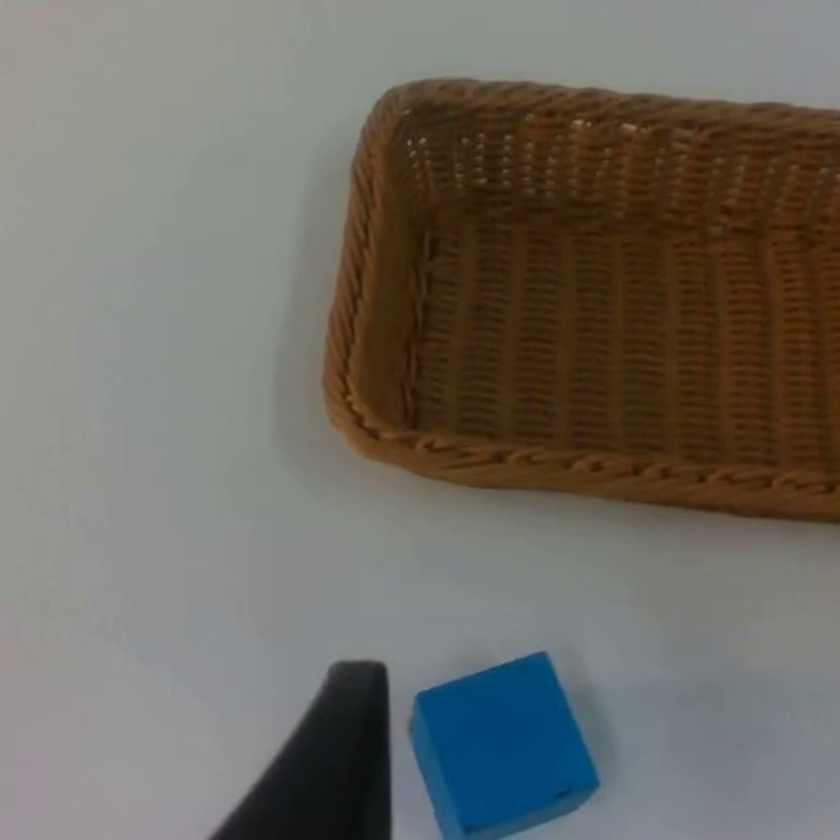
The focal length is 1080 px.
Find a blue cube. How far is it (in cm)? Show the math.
Pixel: (500, 745)
Edge pixels: (423, 778), (578, 725)
Span in pixels = √((578 − 423)² + (778 − 725)²) = 164 px
Real span ≈ 5.9 cm
Distance from the camera = focal length × real span ÷ span in pixels = 1080 × 5.9 ÷ 164 = 38.9 cm
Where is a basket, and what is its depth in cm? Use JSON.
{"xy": [359, 329], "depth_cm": 42.2}
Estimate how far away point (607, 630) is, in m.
0.437
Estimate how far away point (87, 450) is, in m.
0.461
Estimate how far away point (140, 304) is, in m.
0.498
